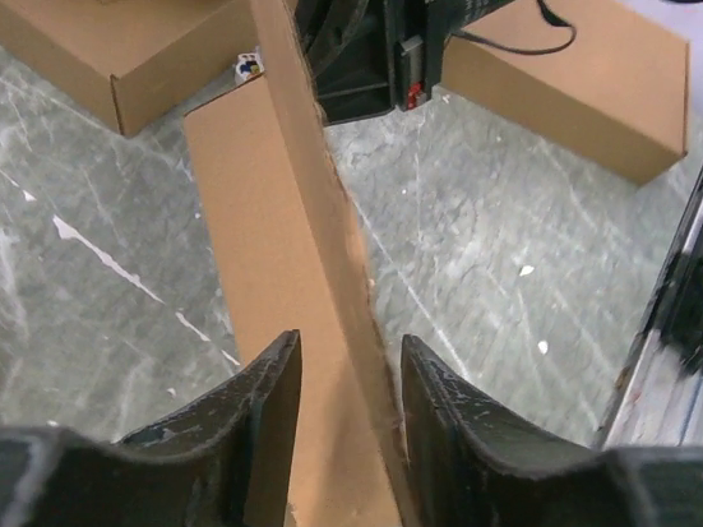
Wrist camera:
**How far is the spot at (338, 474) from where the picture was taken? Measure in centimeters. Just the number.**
19.1

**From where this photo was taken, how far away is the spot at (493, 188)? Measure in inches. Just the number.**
19.0

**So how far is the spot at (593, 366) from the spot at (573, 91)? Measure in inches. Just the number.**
10.2

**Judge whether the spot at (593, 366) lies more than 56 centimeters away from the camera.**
no

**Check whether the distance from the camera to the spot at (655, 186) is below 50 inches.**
yes

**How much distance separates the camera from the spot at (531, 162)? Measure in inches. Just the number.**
20.1

